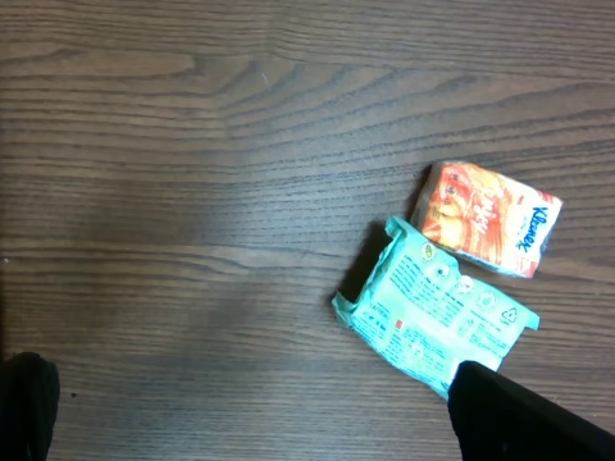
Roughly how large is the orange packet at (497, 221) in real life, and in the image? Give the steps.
True size ≈ 7.9 cm
Endpoints: (422, 191), (547, 242)
Apparent size = √((547 - 422)² + (242 - 191)²) = 135 px
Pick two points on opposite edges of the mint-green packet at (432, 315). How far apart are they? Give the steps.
True size ≈ 6.8 cm
Endpoints: (397, 366), (462, 274)
Apparent size = √((462 - 397)² + (366 - 274)²) = 113 px
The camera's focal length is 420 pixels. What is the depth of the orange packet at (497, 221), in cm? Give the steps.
Depth = focal length × true size / apparent size = 420 × 7.9 / 135 = 24.6 cm
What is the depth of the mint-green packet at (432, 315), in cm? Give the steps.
Depth = focal length × true size / apparent size = 420 × 6.8 / 113 = 25.3 cm
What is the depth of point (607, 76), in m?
0.279
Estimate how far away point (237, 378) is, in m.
0.268
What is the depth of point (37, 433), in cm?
9.2
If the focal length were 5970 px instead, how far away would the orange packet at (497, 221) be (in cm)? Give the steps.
Depth = focal length × true size / apparent size = 5970 × 7.9 / 135 = 349.4 cm
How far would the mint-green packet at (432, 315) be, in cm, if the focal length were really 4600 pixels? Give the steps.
Depth = focal length × true size / apparent size = 4600 × 6.8 / 113 = 276.8 cm
